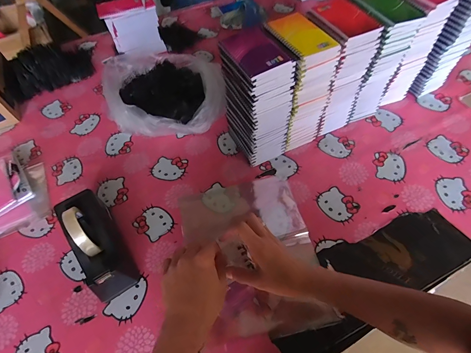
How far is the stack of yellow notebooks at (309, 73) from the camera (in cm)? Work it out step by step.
Edge pixels: (293, 13), (314, 138)
Actual size ≈ 28.1 cm
Size in the image = √((314 − 293)² + (138 − 13)²) = 127 px
Focal length ≈ 290 px
Depth = focal length × actual size ÷ size in the image = 290 × 28.1 ÷ 127 = 64.2 cm
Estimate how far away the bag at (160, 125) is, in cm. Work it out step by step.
Edge pixels: (103, 95), (225, 95)
Actual size ≈ 34.2 cm
Size in the image = 225 − 103 = 122 px
Depth = focal length × actual size ÷ size in the image = 290 × 34.2 ÷ 122 = 81.3 cm
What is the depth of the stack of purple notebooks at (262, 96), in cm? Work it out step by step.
Edge pixels: (254, 27), (270, 160)
Actual size ≈ 29.0 cm
Size in the image = √((270 − 254)² + (160 − 27)²) = 134 px
Depth = focal length × actual size ÷ size in the image = 290 × 29.0 ÷ 134 = 62.8 cm
